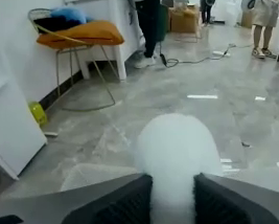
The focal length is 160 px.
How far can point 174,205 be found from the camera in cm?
10.3

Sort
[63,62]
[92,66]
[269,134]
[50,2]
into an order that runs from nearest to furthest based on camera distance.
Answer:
[269,134] < [50,2] < [63,62] < [92,66]

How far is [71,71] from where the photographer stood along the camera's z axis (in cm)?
149.8

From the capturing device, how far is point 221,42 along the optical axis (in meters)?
2.50

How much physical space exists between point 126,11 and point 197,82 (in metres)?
0.97

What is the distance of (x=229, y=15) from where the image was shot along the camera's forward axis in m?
4.23

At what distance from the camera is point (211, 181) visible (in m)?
0.09

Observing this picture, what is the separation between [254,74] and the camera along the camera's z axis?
4.537ft

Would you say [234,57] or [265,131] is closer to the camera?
[265,131]

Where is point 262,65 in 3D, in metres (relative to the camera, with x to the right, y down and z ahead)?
(1.549, -0.578, 1.568)

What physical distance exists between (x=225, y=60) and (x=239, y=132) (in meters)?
1.33

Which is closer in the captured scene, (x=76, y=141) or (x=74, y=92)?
(x=76, y=141)

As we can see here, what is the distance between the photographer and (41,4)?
1.00 meters

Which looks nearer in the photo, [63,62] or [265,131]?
[265,131]

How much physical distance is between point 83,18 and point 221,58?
5.608 ft

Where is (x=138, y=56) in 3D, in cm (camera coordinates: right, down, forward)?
(-2.7, -66.9, 184.5)

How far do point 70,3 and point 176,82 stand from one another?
1194 millimetres

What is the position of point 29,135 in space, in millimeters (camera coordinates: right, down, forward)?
(-617, 138, 841)

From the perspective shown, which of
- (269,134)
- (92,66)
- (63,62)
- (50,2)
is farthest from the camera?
(92,66)

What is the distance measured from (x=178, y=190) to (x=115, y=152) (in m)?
0.79

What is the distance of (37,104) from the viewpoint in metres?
1.07

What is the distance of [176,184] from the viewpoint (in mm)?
103

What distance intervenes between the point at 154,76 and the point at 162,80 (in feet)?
0.37
